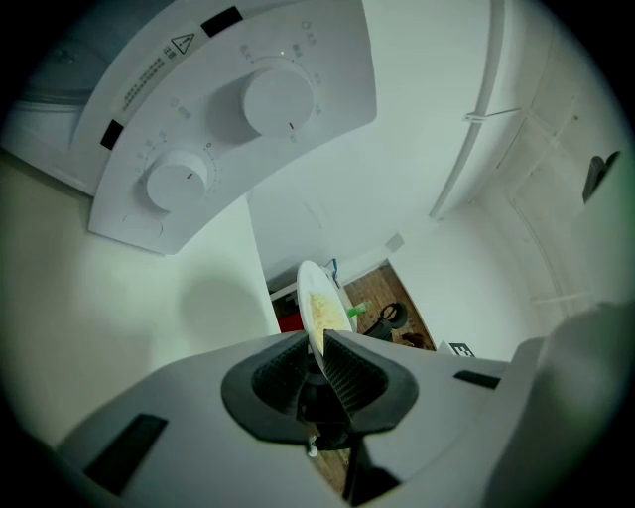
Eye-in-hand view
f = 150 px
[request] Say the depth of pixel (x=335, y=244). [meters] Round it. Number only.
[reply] 1.3
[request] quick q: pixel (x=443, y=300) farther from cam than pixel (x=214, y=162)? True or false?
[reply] True
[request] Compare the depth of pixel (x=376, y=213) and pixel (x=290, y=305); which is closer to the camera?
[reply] pixel (x=376, y=213)
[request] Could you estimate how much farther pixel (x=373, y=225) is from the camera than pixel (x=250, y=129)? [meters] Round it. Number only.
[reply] 1.2
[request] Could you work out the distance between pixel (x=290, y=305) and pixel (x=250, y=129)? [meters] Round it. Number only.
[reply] 1.9
